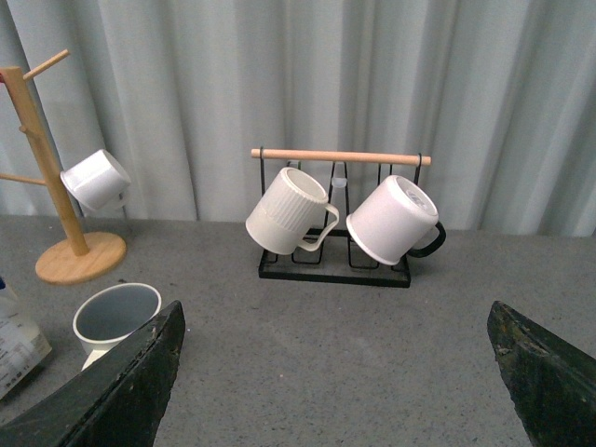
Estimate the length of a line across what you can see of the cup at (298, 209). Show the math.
Real span ≈ 11.3 cm
Opposite edges: (269, 249), (319, 183)
Apparent span = sqrt((319 - 269)^2 + (249 - 183)^2) = 83 px
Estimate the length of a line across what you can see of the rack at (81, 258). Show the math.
Real span ≈ 29.1 cm
Opposite edges: (21, 69), (83, 281)
Apparent span = sqrt((83 - 21)^2 + (281 - 69)^2) = 221 px
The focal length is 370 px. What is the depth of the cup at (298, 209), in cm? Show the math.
Distance = focal length * real span / apparent span = 370 * 11.3 / 83 = 50.4 cm
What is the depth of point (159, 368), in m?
0.084
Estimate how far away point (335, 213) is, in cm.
50.3
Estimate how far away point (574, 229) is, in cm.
66.1
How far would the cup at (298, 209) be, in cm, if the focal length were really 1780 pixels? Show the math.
Distance = focal length * real span / apparent span = 1780 * 11.3 / 83 = 242.3 cm
